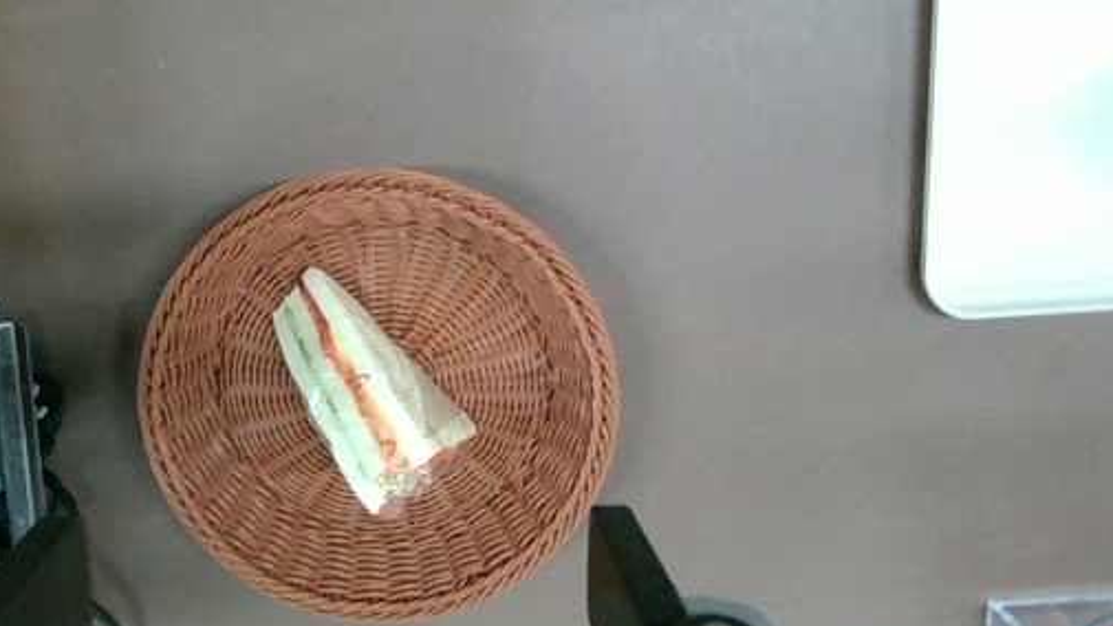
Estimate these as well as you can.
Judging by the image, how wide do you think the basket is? 29 cm
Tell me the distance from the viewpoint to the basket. 56 cm
